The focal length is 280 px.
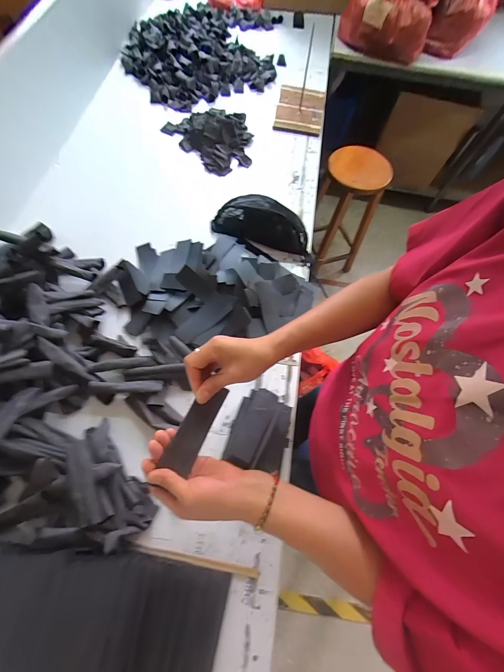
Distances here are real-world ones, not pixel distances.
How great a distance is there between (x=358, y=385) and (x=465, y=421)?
160mm

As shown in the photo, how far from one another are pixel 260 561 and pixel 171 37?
1830 mm

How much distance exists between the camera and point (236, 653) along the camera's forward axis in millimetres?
474

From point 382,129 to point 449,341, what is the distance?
205.8 cm

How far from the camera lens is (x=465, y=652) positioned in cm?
17.8

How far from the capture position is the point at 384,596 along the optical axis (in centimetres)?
26.4

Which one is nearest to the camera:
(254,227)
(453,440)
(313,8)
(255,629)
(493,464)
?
(493,464)

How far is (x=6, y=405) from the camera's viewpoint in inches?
20.49

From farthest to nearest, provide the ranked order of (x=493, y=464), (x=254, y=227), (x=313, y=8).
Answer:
1. (x=313, y=8)
2. (x=254, y=227)
3. (x=493, y=464)

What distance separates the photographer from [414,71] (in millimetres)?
1394

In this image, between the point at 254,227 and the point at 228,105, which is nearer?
the point at 254,227

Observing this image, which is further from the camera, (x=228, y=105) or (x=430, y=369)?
(x=228, y=105)

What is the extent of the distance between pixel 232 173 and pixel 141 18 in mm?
952

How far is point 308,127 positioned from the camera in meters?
1.095

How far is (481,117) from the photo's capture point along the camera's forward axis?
1502mm

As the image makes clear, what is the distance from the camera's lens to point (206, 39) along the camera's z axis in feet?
3.940

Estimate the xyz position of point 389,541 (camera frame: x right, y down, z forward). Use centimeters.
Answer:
(13.5, 20.2, 26.7)

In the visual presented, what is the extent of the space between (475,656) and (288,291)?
653 millimetres

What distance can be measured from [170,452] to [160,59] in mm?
1472

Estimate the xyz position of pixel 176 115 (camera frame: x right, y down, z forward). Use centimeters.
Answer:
(-28.2, -82.5, 107.5)

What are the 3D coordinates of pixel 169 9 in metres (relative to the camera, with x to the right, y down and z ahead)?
(-0.374, -1.477, 1.315)

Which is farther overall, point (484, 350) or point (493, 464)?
point (484, 350)

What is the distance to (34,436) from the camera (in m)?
0.544
